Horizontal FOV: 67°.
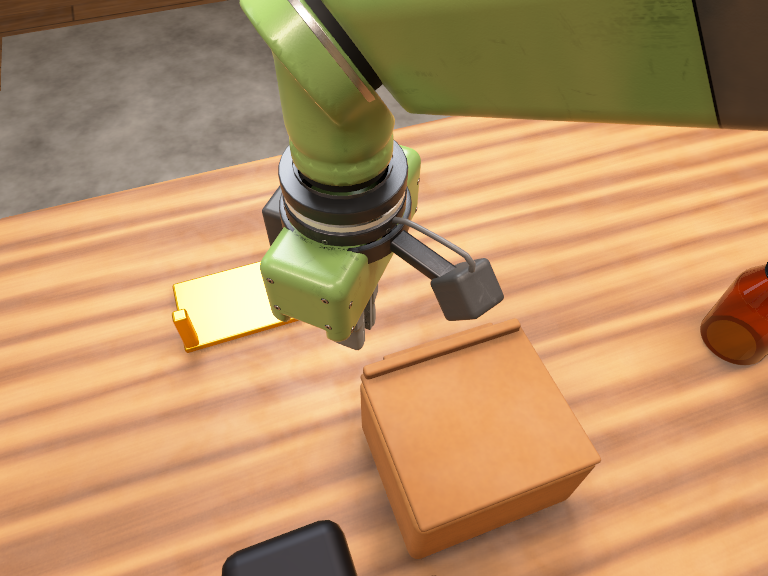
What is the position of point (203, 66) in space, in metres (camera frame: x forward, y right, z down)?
(2.210, -0.685, -0.841)

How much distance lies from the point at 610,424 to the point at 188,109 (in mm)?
1908

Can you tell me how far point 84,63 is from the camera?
221.1cm

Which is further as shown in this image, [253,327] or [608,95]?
[253,327]

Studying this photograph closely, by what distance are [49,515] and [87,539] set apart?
0.042m

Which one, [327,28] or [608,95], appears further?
[327,28]

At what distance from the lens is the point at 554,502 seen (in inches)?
19.22

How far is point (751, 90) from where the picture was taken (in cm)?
12.5

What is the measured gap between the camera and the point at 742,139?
2.644 ft

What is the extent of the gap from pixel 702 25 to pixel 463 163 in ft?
2.170

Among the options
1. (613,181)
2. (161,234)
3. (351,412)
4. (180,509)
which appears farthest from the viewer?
(613,181)

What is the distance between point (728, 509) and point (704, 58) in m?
0.504

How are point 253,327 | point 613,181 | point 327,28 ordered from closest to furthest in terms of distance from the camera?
point 327,28 → point 253,327 → point 613,181

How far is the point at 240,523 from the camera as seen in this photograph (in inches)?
19.32

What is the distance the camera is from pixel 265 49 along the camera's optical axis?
228.6 centimetres

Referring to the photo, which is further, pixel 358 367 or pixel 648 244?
pixel 648 244

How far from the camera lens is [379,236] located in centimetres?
28.9

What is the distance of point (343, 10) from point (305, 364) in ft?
1.446

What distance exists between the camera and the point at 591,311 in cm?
62.7

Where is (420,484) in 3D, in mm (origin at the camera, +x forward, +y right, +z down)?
(417, 26, 141)

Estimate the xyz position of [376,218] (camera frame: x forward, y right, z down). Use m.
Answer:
(0.280, -0.004, -0.033)

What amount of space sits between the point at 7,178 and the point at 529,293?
5.986 ft

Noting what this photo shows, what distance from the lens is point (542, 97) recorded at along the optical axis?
16.4 cm
